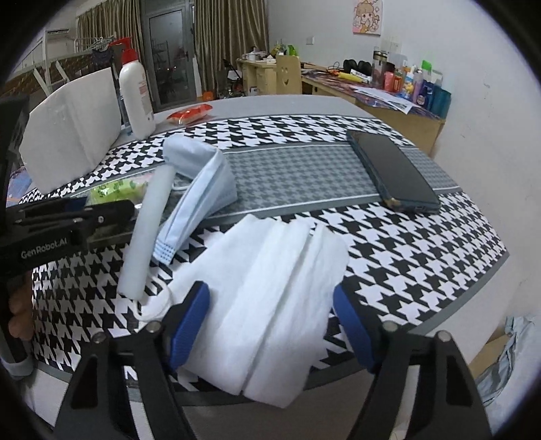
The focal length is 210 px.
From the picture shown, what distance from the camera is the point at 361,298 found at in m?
0.119

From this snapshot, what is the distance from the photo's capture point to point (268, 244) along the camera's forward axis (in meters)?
0.136

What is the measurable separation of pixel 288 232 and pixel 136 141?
1.068ft

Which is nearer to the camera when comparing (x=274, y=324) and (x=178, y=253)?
(x=274, y=324)

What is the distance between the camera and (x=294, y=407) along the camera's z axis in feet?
0.254

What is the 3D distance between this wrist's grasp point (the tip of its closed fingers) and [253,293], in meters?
0.020

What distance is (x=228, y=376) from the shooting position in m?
0.084

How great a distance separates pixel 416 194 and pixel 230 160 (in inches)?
7.94

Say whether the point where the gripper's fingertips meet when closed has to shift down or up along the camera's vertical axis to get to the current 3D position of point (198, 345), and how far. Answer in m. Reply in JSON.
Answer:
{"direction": "down", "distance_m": 0.025}

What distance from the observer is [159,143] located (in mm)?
265

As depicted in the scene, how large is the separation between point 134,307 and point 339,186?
7.89 inches

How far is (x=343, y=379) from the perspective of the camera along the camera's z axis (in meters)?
0.086

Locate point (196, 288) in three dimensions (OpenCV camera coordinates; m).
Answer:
(-0.039, 0.030, 0.101)

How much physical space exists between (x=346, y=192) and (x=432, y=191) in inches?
4.21

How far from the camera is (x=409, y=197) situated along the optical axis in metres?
0.166

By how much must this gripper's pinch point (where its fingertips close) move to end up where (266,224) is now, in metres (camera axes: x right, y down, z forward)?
(-0.004, -0.041, 0.021)

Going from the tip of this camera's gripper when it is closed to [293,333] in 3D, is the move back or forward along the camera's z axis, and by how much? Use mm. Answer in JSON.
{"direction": "back", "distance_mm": 29}

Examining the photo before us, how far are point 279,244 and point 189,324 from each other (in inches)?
2.96

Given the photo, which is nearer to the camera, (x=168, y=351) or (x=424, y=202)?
(x=168, y=351)

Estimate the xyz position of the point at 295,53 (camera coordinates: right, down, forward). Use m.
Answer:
(0.286, -2.030, 1.721)

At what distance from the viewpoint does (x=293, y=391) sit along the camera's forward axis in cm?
8.2

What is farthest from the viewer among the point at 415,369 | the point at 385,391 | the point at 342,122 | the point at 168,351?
the point at 342,122

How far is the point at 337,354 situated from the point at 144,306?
0.123 metres

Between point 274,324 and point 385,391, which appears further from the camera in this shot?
point 274,324

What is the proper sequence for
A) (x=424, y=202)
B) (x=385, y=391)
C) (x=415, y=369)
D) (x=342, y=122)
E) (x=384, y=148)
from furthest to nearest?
(x=342, y=122) > (x=384, y=148) > (x=424, y=202) > (x=415, y=369) > (x=385, y=391)

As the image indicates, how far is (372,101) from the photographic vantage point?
1.623 ft

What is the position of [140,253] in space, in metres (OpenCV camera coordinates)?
(-0.089, 0.015, 0.121)
